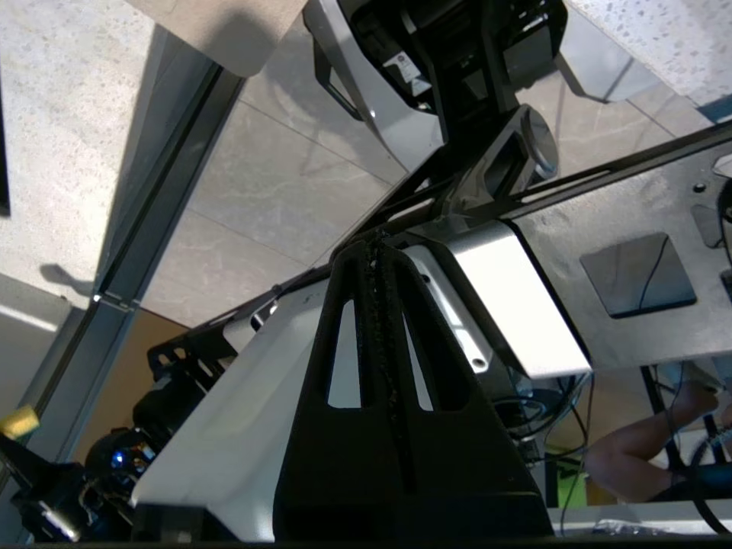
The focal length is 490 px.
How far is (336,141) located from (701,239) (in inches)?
50.14

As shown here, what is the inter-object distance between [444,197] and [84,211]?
371 millimetres

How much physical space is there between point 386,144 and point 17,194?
32.74 inches

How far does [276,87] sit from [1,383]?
105.9 cm

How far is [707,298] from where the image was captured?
33.0cm

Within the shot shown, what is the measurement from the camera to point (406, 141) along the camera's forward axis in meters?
1.158

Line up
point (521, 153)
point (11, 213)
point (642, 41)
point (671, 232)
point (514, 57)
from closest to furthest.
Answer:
point (642, 41) < point (671, 232) < point (11, 213) < point (521, 153) < point (514, 57)

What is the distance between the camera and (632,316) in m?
0.359

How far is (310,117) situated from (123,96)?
1136mm

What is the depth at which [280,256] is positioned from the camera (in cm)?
203.8

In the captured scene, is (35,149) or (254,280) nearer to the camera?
(35,149)

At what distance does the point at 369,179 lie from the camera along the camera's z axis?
62.51 inches

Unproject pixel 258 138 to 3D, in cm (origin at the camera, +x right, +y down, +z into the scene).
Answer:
(-34.8, -43.7, 155.2)

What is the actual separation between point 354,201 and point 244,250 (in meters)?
0.634

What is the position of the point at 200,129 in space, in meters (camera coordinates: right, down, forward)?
(-0.339, -0.295, 0.973)

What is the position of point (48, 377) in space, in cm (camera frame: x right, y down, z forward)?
(-45.6, 14.7, 66.6)

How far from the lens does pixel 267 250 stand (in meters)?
2.030

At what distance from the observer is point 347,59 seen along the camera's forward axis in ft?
3.419

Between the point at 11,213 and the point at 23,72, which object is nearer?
the point at 23,72

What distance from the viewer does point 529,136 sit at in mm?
735

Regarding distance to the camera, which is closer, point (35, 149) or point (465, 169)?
point (35, 149)

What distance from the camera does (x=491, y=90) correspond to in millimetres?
812

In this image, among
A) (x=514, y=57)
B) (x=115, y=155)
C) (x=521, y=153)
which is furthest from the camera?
(x=514, y=57)
